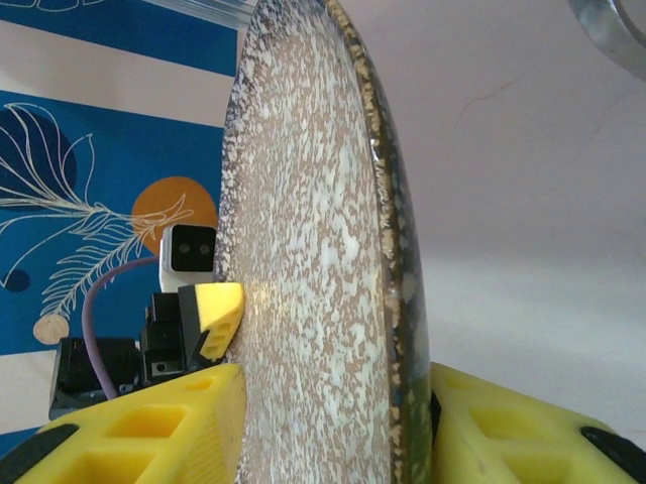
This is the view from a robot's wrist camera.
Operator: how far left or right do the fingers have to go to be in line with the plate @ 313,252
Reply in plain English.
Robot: I'd say 0.5 centimeters left.
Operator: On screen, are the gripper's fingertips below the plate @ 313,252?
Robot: Yes.
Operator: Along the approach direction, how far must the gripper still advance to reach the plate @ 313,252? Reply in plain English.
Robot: The plate @ 313,252 is 6.3 centimeters ahead.
